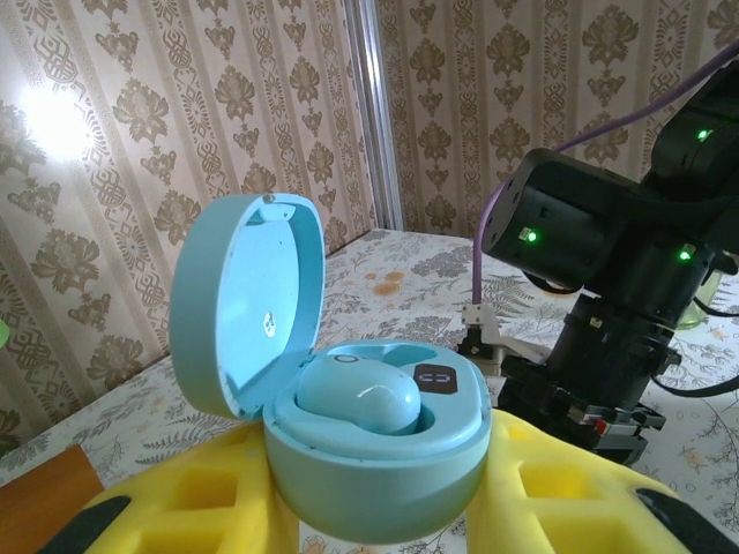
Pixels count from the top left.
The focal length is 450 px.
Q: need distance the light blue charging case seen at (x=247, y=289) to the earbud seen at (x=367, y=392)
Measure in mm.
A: 35
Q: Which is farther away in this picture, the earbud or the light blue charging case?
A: light blue charging case
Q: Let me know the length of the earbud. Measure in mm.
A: 21
